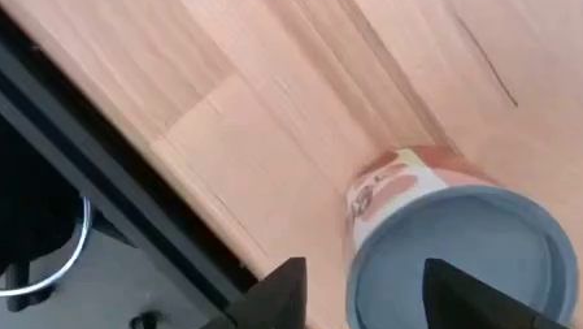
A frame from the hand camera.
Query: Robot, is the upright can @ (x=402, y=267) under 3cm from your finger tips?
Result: yes
